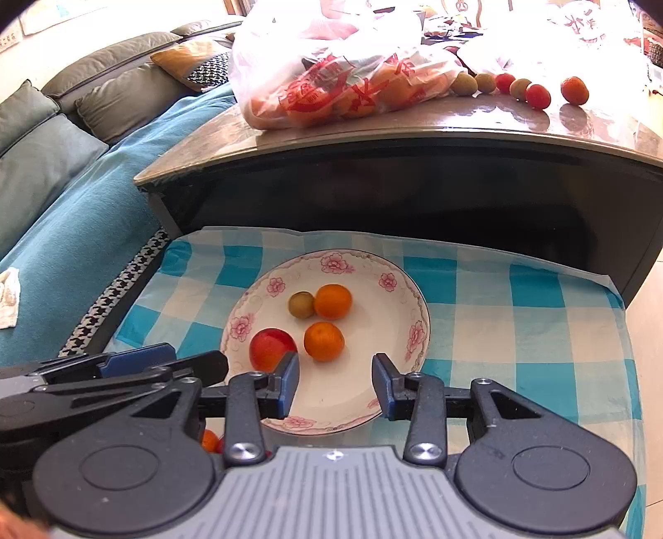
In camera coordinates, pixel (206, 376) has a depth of 16.0 centimetres.
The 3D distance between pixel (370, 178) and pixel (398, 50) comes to 13.8 centimetres.
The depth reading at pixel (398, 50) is 22.8 centimetres.
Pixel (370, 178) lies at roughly 27.2 centimetres from the camera.
